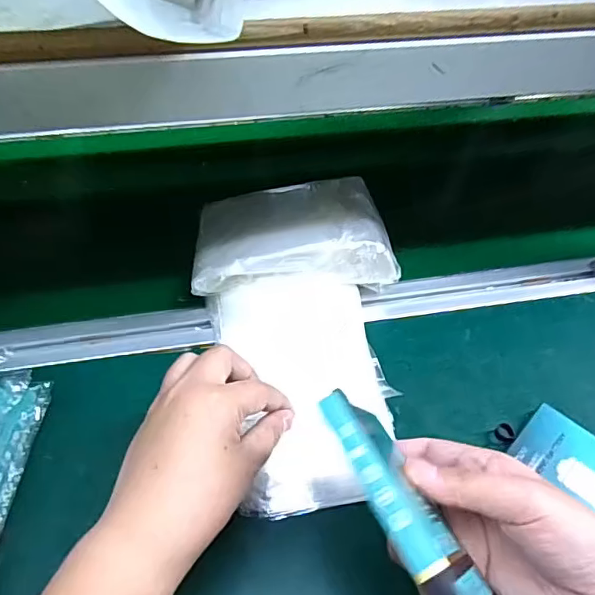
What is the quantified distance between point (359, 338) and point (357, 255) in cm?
7.1

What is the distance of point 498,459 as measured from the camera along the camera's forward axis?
28.2cm

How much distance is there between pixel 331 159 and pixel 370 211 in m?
0.45

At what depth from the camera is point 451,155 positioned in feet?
2.75

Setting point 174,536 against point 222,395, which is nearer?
point 174,536

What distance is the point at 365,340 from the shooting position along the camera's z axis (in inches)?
16.69

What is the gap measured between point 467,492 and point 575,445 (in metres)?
0.15

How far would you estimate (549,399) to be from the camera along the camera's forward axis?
39.7 cm

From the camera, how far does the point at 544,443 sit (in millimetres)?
363

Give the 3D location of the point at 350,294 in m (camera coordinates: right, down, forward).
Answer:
(0.045, -0.002, 0.437)

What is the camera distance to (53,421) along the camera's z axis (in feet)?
1.23

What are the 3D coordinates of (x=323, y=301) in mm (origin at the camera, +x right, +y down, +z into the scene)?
(22, 3, 425)

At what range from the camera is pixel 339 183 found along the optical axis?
1.699 feet

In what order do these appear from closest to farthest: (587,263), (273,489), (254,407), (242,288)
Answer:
(254,407) → (273,489) → (242,288) → (587,263)

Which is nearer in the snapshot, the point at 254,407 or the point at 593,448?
the point at 254,407

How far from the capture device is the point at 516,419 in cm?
38.2

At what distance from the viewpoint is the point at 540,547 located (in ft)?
0.78

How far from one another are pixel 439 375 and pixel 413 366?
0.02 meters

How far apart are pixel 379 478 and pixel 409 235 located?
2.308 ft

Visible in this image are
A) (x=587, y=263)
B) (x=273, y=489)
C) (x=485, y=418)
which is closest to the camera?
(x=273, y=489)

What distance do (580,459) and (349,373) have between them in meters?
0.17

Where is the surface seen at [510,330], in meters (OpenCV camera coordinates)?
(0.186, 0.029, 0.451)

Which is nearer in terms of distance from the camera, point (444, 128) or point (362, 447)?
point (362, 447)
